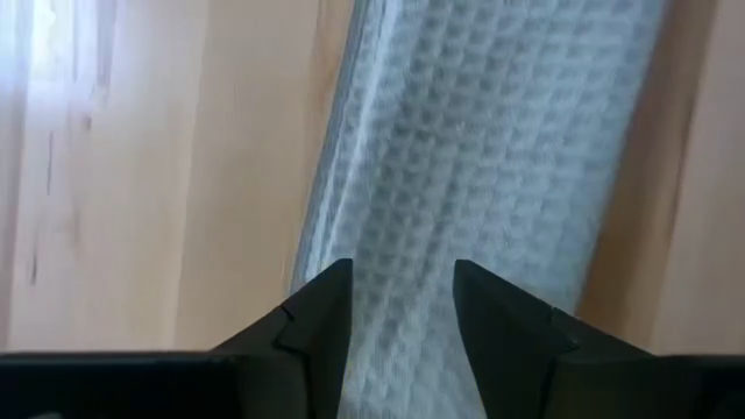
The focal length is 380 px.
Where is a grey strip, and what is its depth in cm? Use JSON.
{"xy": [403, 303], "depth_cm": 13.0}
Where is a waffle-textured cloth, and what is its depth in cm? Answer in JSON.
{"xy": [465, 164], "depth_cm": 12.6}
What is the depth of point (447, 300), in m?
0.128
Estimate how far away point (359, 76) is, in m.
0.130
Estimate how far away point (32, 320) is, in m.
0.164
